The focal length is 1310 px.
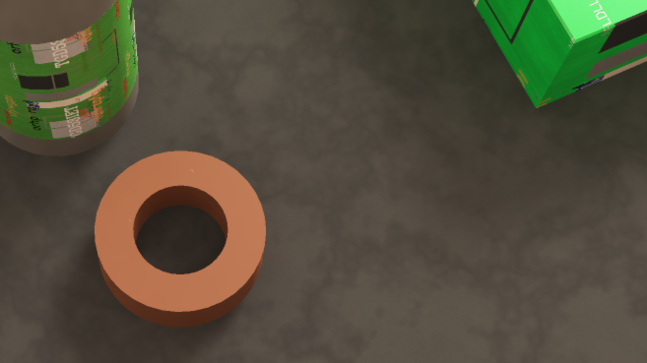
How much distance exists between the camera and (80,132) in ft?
1.488

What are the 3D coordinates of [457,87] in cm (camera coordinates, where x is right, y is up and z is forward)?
(5.0, 3.5, 49.4)

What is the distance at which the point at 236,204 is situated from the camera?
448 millimetres

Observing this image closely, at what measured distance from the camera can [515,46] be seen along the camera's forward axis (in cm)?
48.8

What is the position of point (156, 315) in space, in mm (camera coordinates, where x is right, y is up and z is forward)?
(-56, -45, 439)

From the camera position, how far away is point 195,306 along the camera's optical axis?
43.3 cm

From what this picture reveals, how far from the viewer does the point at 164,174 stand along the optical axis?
17.68 inches

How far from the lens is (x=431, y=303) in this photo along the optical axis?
0.461m

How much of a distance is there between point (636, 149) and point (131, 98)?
0.187 metres

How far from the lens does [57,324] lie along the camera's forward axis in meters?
0.446

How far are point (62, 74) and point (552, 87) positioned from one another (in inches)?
7.02

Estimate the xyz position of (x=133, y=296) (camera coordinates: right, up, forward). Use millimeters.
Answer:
(-63, -38, 432)

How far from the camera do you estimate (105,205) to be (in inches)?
17.44

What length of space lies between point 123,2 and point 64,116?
0.053 meters

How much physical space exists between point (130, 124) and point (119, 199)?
0.135 feet

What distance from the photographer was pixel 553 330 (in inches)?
18.18
